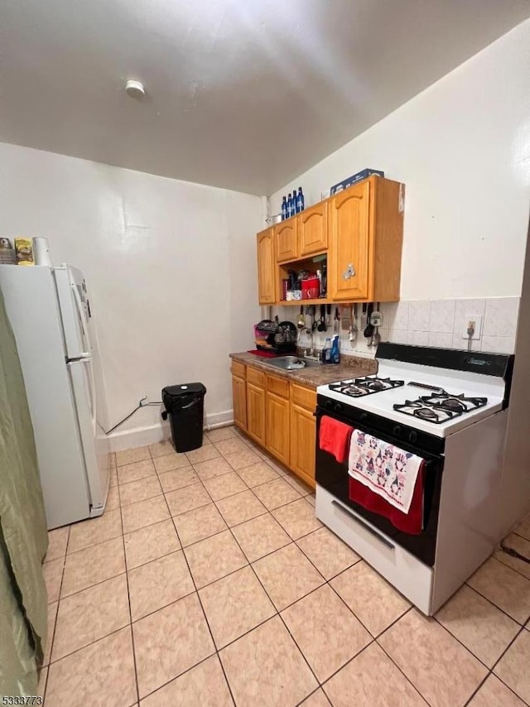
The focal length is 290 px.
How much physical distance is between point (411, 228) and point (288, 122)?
111 cm

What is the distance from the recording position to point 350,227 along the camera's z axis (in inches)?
75.8

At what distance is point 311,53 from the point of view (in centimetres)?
145

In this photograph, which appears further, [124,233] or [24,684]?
[124,233]

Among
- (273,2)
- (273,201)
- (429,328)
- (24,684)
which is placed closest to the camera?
(24,684)

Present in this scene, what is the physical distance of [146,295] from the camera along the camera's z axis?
2.77 metres

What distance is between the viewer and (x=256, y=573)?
4.91ft

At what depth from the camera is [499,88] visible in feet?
4.63

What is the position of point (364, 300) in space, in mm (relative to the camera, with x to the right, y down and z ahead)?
(660, -348, 1897)

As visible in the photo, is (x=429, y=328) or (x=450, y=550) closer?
(x=450, y=550)

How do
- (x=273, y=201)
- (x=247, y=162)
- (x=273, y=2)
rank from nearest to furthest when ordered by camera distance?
(x=273, y=2), (x=247, y=162), (x=273, y=201)

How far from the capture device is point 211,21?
4.16 feet

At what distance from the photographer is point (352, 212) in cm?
190

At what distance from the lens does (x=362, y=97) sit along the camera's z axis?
1750mm

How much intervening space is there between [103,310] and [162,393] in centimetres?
93

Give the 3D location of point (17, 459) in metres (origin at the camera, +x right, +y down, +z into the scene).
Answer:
(-1.10, 0.47, 1.28)

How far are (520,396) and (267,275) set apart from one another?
2188 millimetres

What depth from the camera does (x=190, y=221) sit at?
9.45ft

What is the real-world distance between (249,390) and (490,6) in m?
2.64

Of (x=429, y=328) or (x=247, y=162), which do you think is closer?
(x=429, y=328)

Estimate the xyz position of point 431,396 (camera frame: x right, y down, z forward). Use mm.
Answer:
(881, 225, 1514)

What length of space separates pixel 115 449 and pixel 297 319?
2.23m

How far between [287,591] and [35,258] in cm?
231
